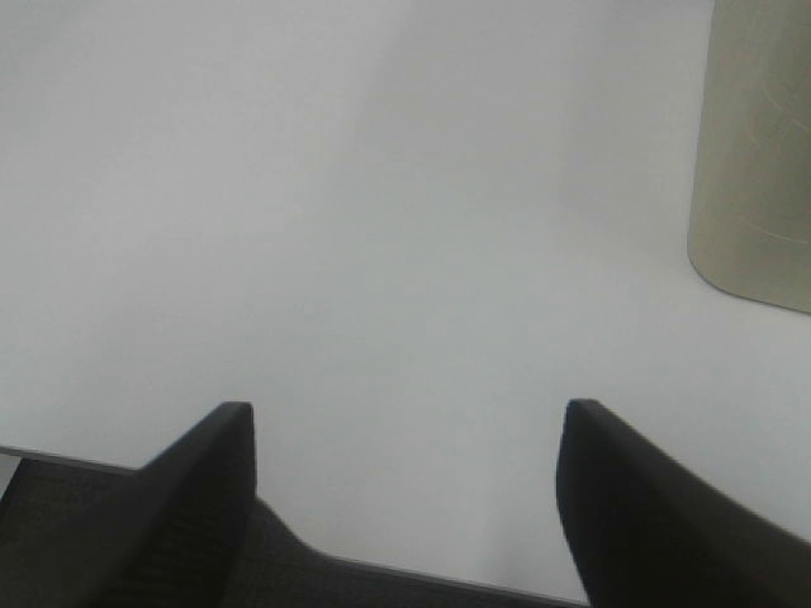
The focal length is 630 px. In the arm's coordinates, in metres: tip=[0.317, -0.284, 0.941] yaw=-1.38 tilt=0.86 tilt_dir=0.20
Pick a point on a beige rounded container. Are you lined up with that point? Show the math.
Beige rounded container: pixel (759, 152)
Going straight down, the gripper lands at: (403, 558)
Offset right in the image ~ 0.170 m
Offset up in the image ~ 0.168 m
Image right, in the arm's axes = (cos(yaw), sin(yaw)) = (cos(-1.38), sin(-1.38)) = (0.190, -0.982)
Image up, in the arm's axes = (-sin(yaw), cos(yaw)) = (0.982, 0.190)
Move = offset right * image right + offset up * image up = 0.170 * (0.190, -0.982) + 0.168 * (0.982, 0.190) = (0.197, -0.135) m
Target = tip + move = (0.317, -0.284) + (0.197, -0.135) = (0.514, -0.419) m
Distance to move = sqrt(0.197**2 + (-0.135)**2) = 0.239 m
Lined up (within 0.02 m)? 0.239 >= 0.02, so no
